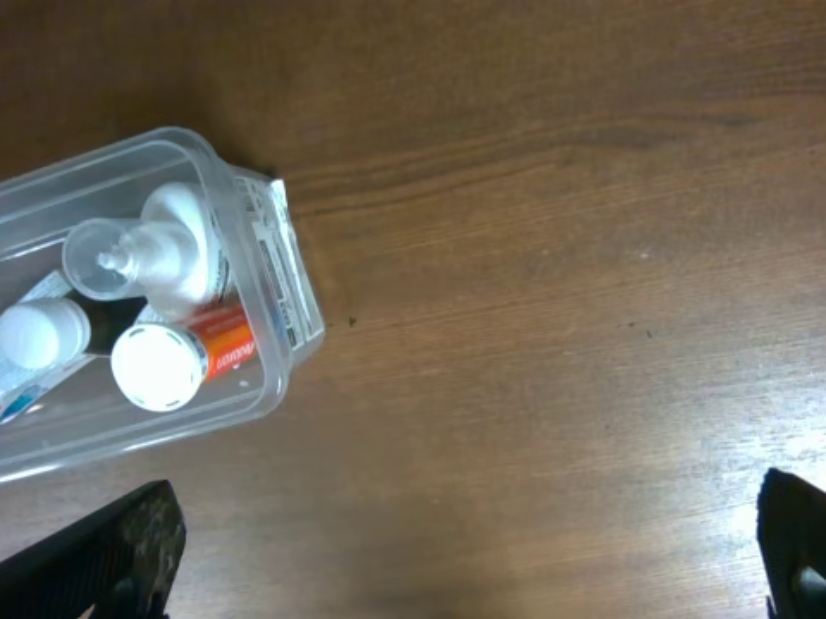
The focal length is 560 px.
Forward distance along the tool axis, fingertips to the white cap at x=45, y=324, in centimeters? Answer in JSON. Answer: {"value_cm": 14.2}
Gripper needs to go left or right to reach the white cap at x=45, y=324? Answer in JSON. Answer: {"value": "left"}
